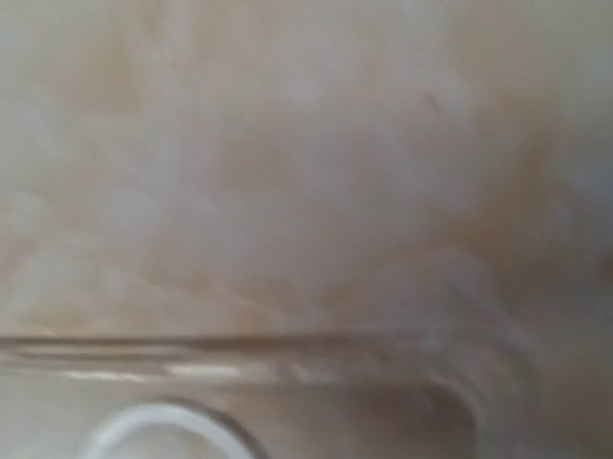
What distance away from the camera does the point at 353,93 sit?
14.1 cm

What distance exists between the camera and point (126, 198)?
0.154 m

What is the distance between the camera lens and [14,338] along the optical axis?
16.0 cm

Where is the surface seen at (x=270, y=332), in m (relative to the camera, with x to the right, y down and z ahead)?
(-0.008, 0.023, 0.142)

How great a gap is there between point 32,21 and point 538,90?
0.135 metres

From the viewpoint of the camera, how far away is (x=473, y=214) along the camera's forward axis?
132mm

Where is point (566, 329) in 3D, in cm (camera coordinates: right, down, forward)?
(5.4, 2.1, 12.5)

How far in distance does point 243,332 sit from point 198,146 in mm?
45

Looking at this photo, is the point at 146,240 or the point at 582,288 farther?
the point at 146,240

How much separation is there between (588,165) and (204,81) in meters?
0.090

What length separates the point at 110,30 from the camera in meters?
0.159

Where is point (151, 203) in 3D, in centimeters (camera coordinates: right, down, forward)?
(-3.8, -0.6, 15.2)

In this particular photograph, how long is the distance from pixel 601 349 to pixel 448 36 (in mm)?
75

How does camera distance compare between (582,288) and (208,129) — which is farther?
(208,129)

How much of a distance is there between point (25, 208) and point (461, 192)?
113 mm

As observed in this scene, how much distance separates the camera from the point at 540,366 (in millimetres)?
126

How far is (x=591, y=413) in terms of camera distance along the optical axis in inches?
4.82

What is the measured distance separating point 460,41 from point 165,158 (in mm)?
74

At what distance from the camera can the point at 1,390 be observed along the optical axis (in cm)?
16.0

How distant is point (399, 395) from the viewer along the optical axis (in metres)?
0.133
